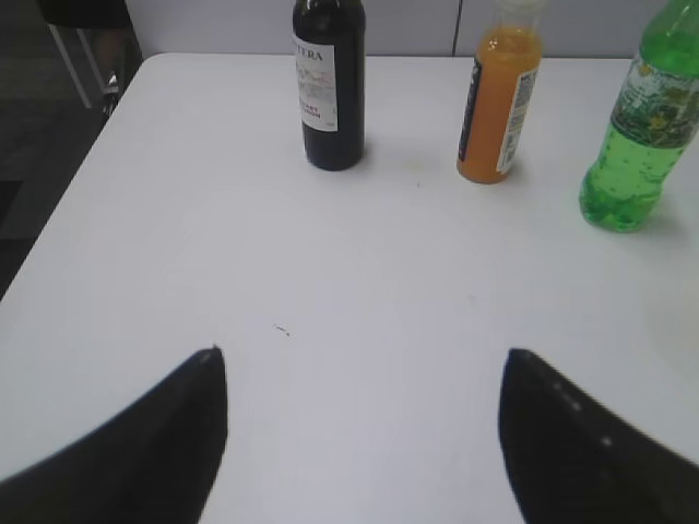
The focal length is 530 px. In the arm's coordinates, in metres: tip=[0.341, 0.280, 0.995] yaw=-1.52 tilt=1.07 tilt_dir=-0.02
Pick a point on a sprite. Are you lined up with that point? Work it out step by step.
Sprite: at (640, 131)
Going straight down, the gripper lands: below the picture
Gap right in the picture: about 0.206 m
Gap up in the picture: about 0.248 m
Picture right, in the arm's axes = (cos(yaw), sin(yaw)) = (cos(-1.52), sin(-1.52)) = (0.051, -0.999)
Picture up, in the arm's axes = (-sin(yaw), cos(yaw)) = (0.999, 0.051)
Move = gap right * picture right + gap up * picture up = 0.206 * (0.051, -0.999) + 0.248 * (0.999, 0.051) = (0.258, -0.193) m
New position = tip + move = (0.341, 0.280) + (0.258, -0.193) = (0.599, 0.087) m
Distance to move = sqrt(0.258^2 + (-0.193)^2) = 0.322 m
Lined up (within 0.02 m)? 0.322 >= 0.02, so no
